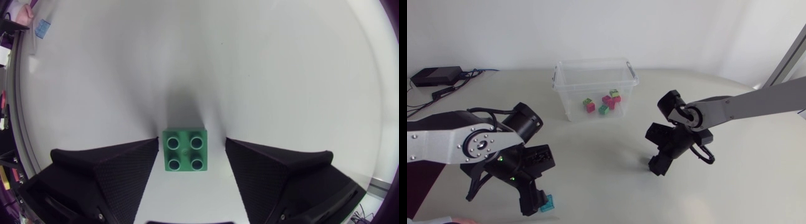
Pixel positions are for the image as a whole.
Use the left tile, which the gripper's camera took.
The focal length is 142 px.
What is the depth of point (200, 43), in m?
0.12
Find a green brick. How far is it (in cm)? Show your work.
Position in the image: (185, 150)
Edge pixels: (163, 149), (207, 149)
Size in pixels = 207 − 163 = 44 px
Physical size ≈ 3.2 cm
Depth = focal length × physical size ÷ size in pixels = 142 × 3.2 ÷ 44 = 10.3 cm
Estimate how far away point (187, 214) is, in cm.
11.4
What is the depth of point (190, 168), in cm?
9.7
